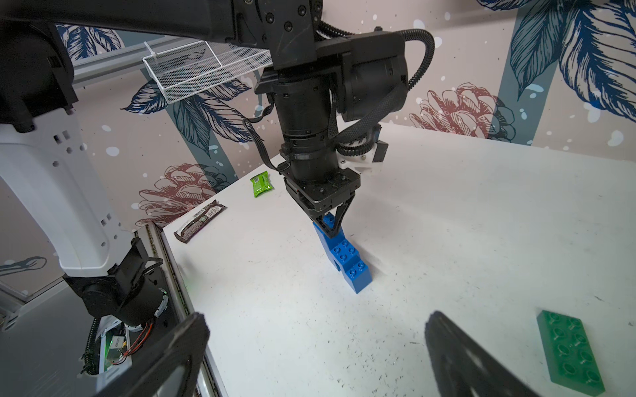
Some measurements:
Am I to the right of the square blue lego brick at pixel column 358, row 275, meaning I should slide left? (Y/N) N
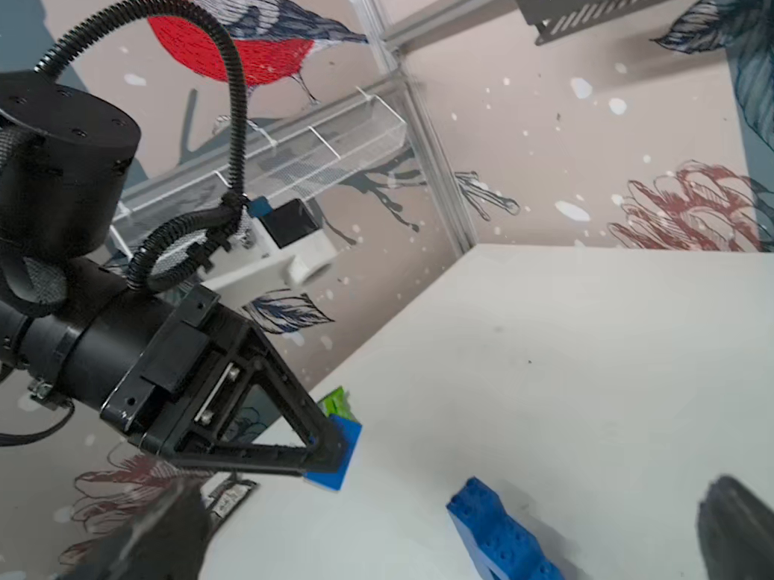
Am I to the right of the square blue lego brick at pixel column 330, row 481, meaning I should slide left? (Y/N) Y
